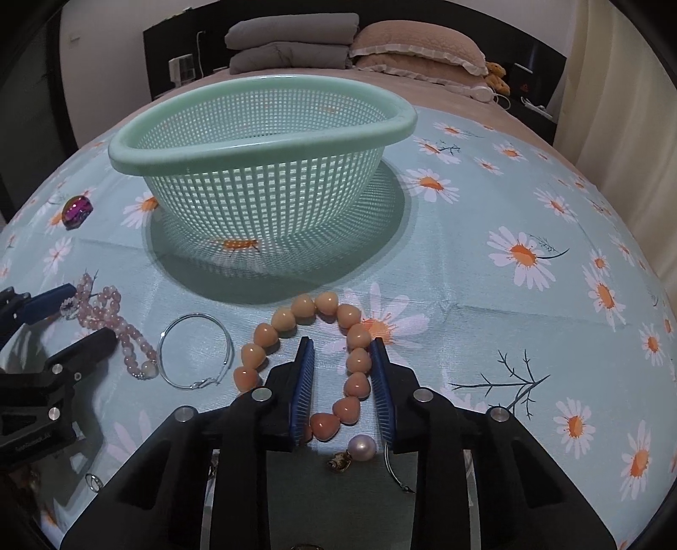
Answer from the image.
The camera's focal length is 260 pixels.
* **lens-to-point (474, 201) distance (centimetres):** 20.0
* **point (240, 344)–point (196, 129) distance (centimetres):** 20.4
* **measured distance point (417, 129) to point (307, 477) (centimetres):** 39.0
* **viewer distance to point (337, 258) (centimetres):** 15.1
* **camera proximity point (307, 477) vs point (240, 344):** point (307, 477)
